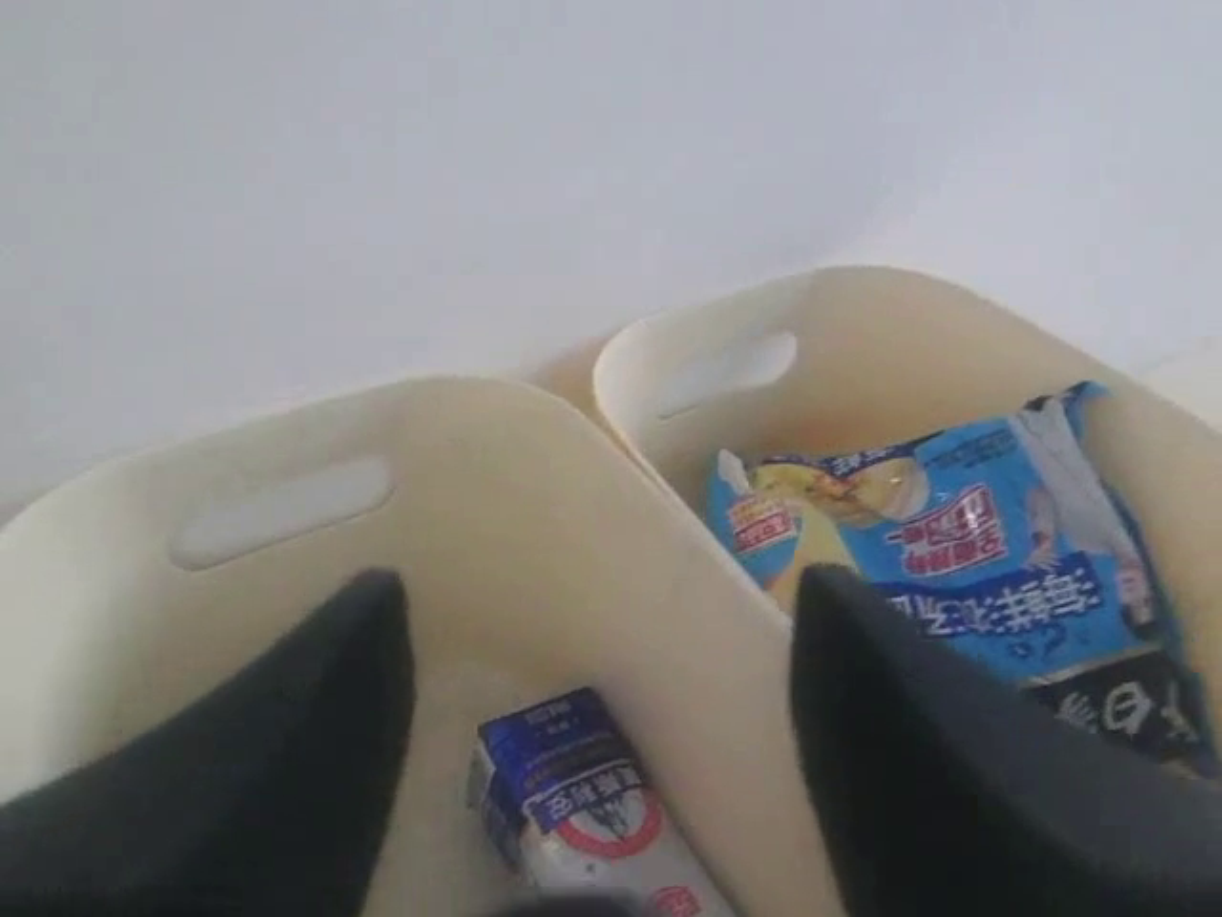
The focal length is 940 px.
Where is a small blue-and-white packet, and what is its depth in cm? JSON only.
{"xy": [579, 805], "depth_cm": 29.6}
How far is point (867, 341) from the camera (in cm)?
40.6
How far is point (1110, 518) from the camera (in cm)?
34.8
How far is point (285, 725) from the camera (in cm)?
8.6
